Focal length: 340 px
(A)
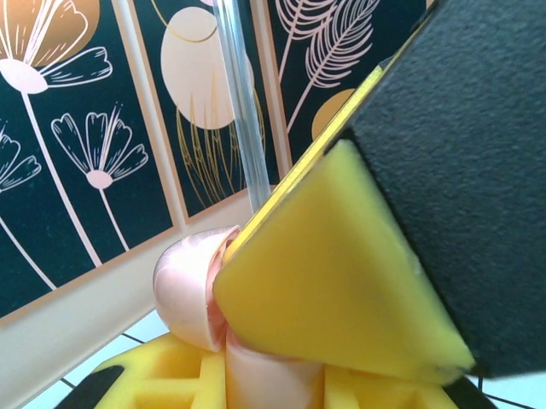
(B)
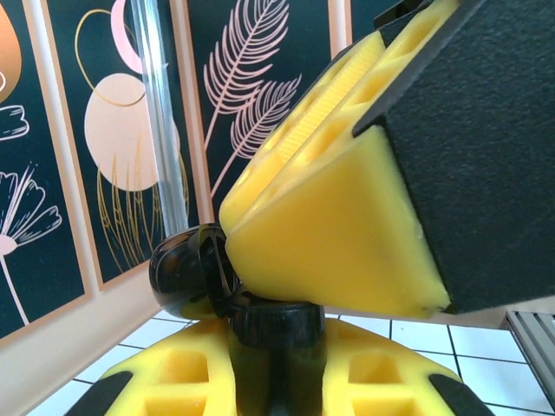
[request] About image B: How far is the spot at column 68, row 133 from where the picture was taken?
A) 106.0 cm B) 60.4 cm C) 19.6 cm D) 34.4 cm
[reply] B)
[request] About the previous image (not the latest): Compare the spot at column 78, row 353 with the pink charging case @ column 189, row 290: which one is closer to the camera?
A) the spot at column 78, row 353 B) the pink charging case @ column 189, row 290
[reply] B)
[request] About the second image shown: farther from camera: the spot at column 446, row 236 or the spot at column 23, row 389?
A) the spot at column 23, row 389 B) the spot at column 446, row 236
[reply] A)
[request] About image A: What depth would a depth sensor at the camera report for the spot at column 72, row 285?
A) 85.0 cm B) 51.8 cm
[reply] B)
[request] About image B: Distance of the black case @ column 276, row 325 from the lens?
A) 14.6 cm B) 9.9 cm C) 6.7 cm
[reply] C)
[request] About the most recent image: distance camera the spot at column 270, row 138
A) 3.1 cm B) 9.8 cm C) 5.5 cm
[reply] B)
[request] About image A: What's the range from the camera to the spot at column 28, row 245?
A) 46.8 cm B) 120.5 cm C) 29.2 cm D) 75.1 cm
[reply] A)
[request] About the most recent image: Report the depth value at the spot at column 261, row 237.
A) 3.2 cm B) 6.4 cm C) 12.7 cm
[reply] B)
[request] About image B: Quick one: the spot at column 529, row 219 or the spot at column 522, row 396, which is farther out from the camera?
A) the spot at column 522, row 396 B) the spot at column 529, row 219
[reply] A)
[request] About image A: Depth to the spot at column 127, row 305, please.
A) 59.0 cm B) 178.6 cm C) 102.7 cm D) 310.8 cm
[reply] A)
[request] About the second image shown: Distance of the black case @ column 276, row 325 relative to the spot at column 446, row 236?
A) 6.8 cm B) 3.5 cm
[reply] B)
